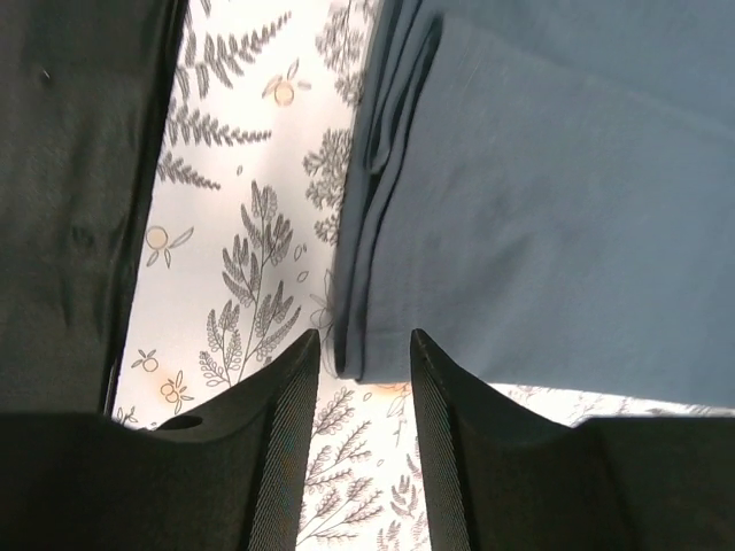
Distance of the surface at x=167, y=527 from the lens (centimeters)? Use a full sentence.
Seen from the camera, the surface at x=167, y=527 lies at a depth of 4.7 cm.

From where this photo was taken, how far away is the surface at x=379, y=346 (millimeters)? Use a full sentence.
The range from the camera to the surface at x=379, y=346 is 206 mm.

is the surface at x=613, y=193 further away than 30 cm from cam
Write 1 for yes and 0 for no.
0

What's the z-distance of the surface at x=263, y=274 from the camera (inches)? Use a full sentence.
The distance from the camera to the surface at x=263, y=274 is 7.3 in.

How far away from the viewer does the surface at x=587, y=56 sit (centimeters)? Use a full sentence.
The surface at x=587, y=56 appears at a camera distance of 19.9 cm.

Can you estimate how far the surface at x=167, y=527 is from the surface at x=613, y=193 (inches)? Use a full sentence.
The actual distance between the surface at x=613, y=193 and the surface at x=167, y=527 is close to 9.2 in.

